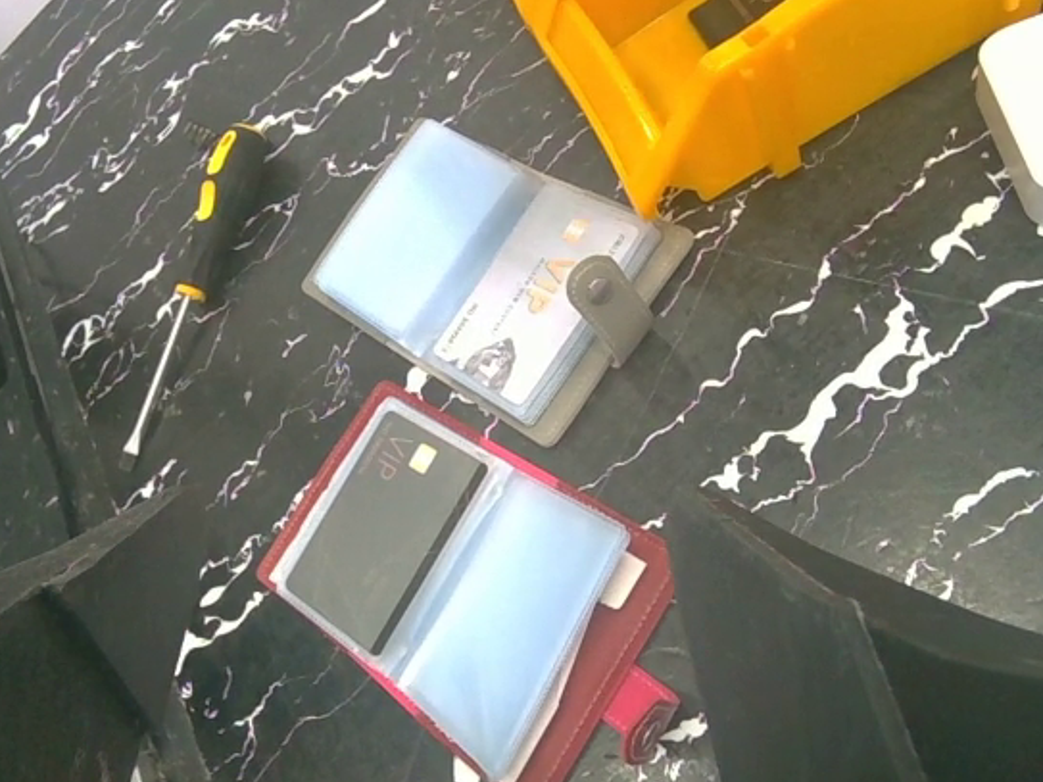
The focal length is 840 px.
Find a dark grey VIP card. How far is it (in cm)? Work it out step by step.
Position in the image: (406, 492)
Edges: (328, 621), (436, 439)
Span in the image = √((436 − 328)² + (621 − 439)²) = 212 px
Real span ≈ 8.4 cm
Distance from the camera = focal length × real span ÷ span in the image = 840 × 8.4 ÷ 212 = 33.3 cm
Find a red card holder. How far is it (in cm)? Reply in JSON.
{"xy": [615, 696], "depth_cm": 28.0}
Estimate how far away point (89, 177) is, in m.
0.573
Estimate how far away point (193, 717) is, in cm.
36.6
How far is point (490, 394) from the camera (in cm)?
33.7
